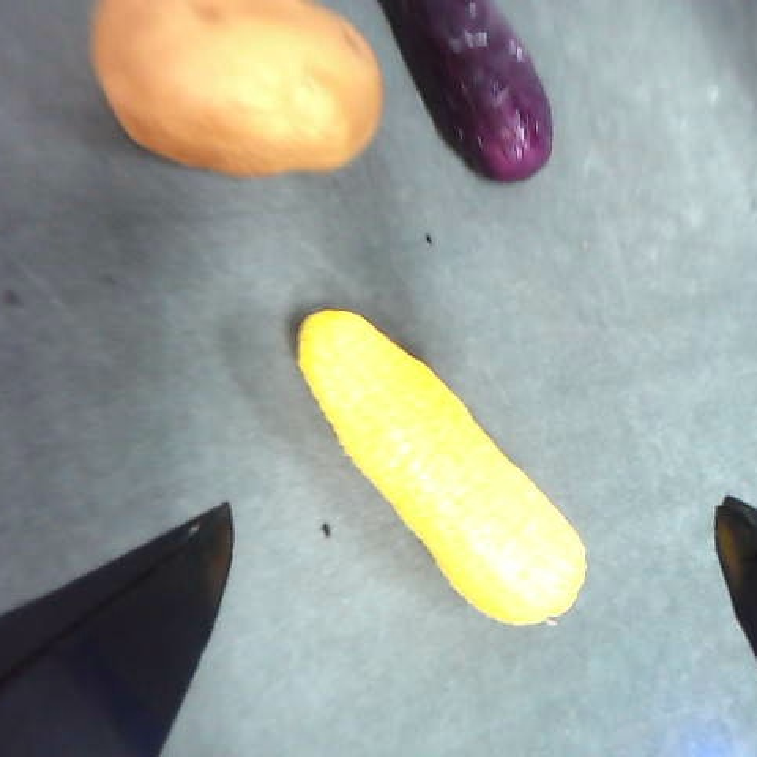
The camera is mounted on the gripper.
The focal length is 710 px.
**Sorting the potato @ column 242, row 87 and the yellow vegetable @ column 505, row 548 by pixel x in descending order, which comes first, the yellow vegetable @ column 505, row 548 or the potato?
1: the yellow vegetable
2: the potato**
1

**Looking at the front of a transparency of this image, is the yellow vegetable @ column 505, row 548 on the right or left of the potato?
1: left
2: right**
2

